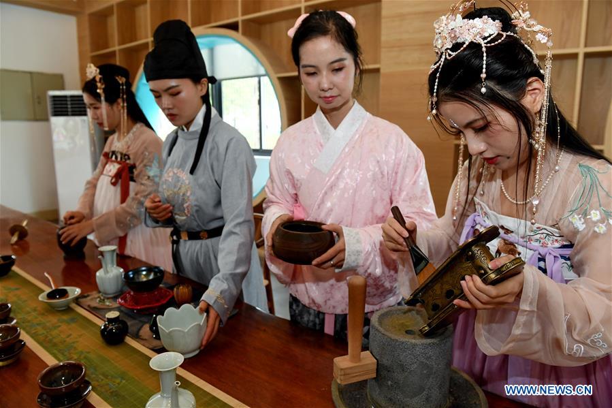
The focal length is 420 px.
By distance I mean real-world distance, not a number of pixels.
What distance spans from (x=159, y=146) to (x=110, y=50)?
13.0 feet

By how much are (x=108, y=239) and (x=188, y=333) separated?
1405 millimetres

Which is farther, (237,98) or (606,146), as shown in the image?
(237,98)

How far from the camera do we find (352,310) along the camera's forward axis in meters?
0.89

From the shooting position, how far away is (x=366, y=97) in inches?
142

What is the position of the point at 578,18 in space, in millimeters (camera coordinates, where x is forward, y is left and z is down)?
(2527, -1626, -1106)

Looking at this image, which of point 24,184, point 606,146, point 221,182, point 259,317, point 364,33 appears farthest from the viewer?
point 24,184

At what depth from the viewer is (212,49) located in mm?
5051

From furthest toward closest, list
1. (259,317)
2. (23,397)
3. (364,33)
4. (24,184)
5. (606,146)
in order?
1. (24,184)
2. (364,33)
3. (606,146)
4. (259,317)
5. (23,397)

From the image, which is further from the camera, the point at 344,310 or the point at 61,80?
the point at 61,80

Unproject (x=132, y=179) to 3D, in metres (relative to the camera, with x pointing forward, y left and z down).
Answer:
(2.47, 1.01, -0.14)

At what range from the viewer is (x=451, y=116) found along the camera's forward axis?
102 cm

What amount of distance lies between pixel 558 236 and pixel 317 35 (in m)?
0.96

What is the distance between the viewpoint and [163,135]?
212 inches

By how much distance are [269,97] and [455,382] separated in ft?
13.2

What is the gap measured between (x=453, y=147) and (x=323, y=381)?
2177mm

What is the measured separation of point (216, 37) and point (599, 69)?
10.7 feet

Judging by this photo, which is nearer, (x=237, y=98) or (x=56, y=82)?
(x=237, y=98)

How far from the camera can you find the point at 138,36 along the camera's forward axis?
5.68m

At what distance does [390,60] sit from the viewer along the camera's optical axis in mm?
3023

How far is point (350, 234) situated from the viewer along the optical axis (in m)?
1.33

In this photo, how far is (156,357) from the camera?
3.01 feet

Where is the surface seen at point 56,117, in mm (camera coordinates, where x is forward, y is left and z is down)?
(5527, 3254, -1129)
